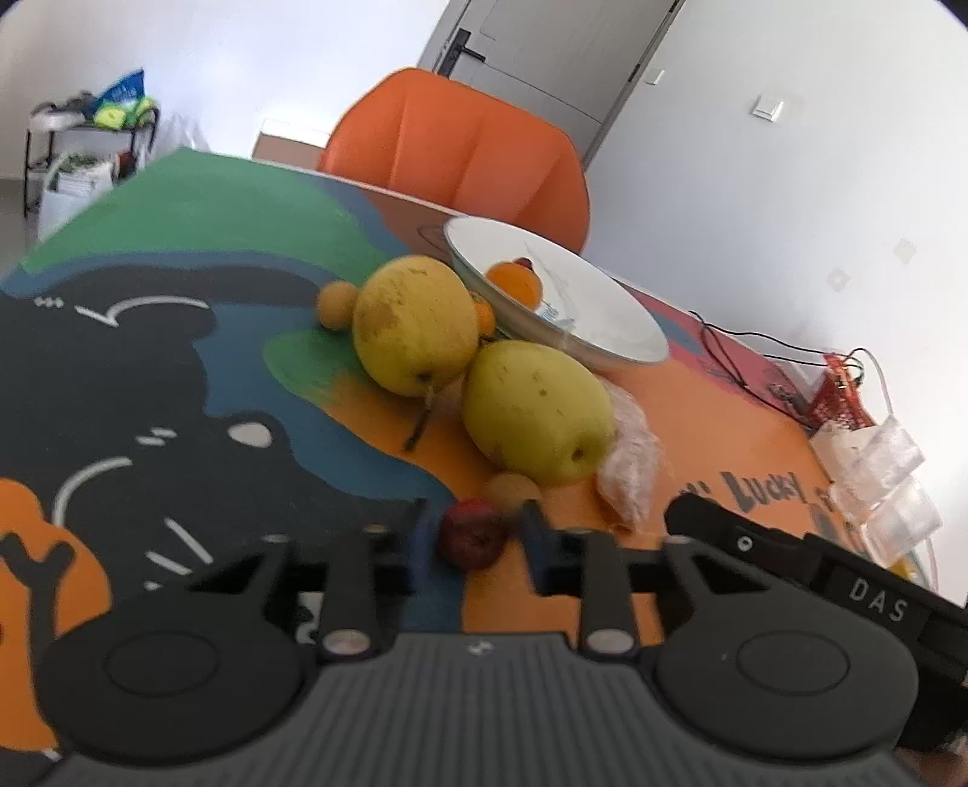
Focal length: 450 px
1. Which one is deeper in the image, the small round orange fruit located at (515, 279) or the white bowl?
The more distant is the white bowl.
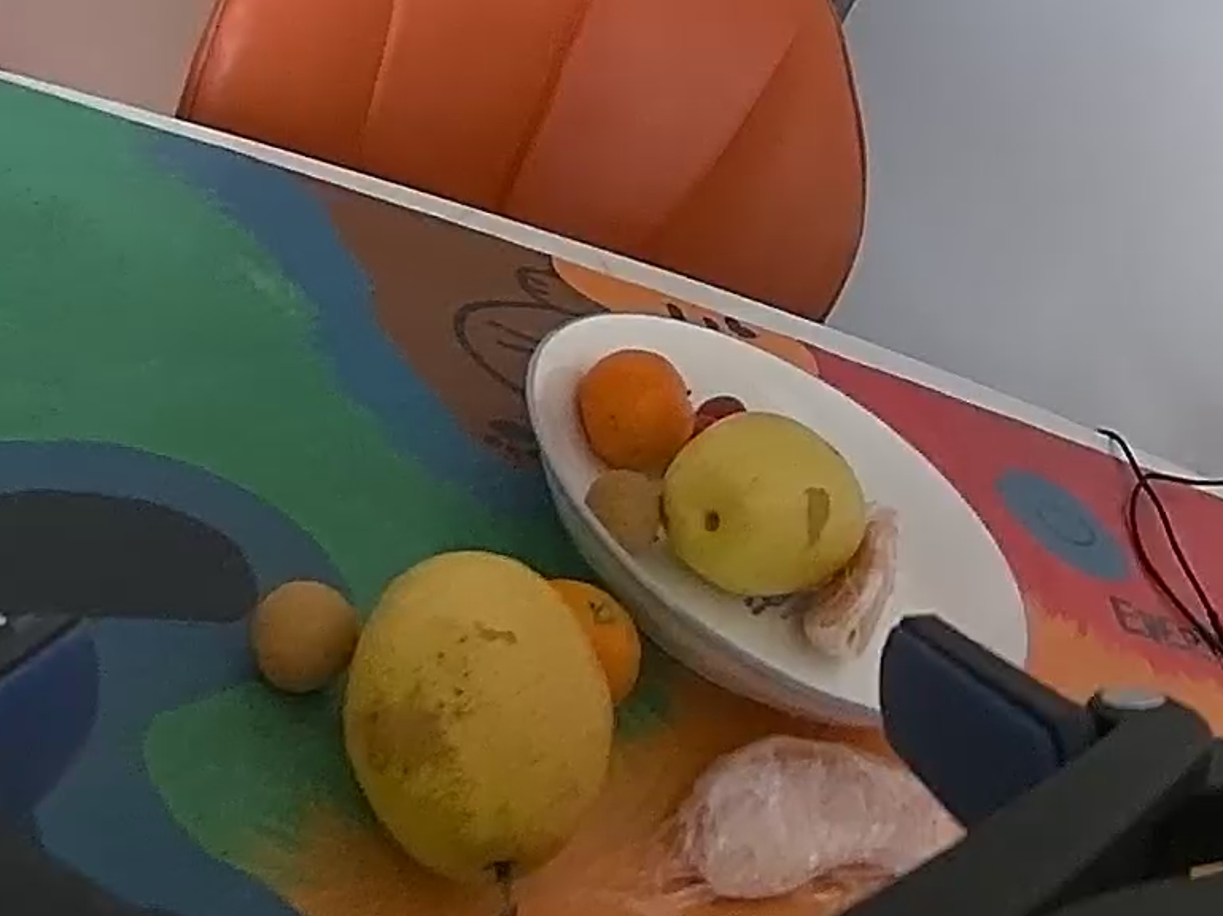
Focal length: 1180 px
2. Which one is deeper in the image, the white plate or the yellow pear-like fruit located at (477, 716)?
The more distant is the white plate.
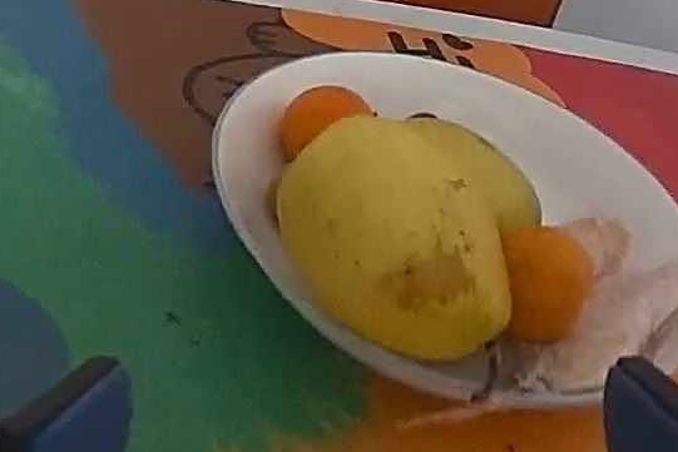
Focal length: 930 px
3. Which one is deeper in the image, the large yellow mango located at (392, 241) or the white bowl?
The more distant is the white bowl.
